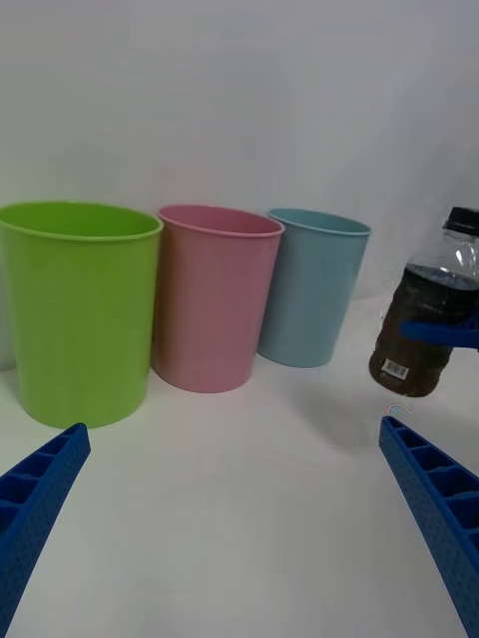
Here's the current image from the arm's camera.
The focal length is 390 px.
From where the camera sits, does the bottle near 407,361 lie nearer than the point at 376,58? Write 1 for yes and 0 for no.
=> 1
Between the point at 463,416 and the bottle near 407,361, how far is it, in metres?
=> approximately 0.28 metres
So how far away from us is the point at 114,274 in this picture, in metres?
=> approximately 0.36 metres
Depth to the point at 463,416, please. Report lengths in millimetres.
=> approximately 563 millimetres
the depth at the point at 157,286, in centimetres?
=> approximately 48 centimetres
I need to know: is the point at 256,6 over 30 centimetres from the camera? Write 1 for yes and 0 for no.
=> 1
